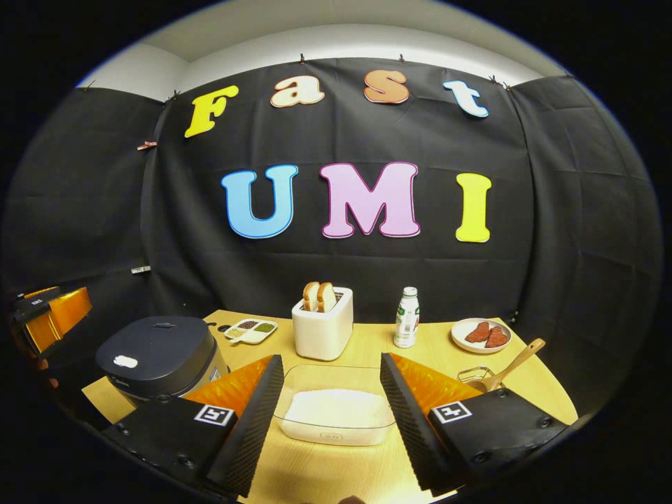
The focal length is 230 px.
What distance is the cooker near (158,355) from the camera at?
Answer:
246 millimetres
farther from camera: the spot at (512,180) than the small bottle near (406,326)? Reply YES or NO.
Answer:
YES
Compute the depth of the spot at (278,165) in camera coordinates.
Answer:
812 millimetres
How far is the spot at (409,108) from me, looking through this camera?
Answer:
746 millimetres
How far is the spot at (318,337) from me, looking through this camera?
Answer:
535 millimetres
